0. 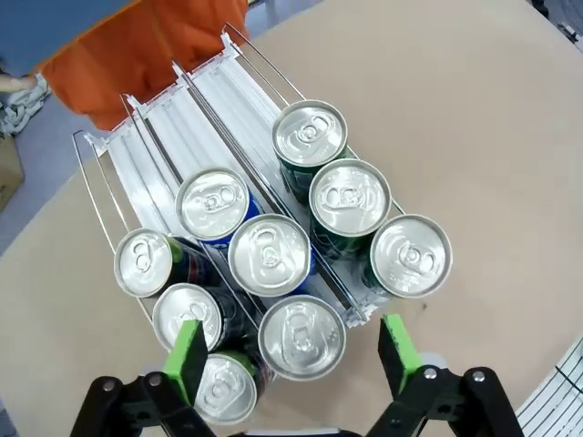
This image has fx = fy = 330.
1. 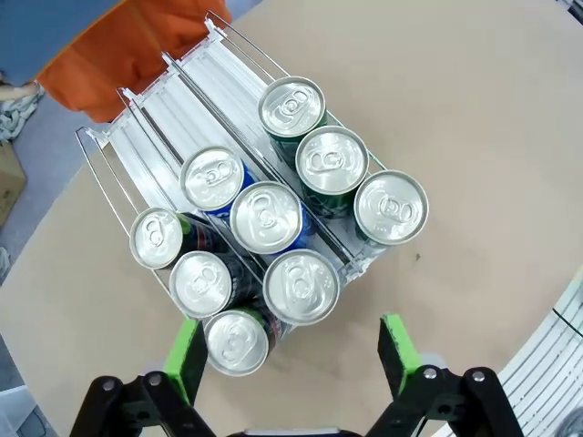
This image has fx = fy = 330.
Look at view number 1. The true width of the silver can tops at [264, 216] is 5 centimeters.
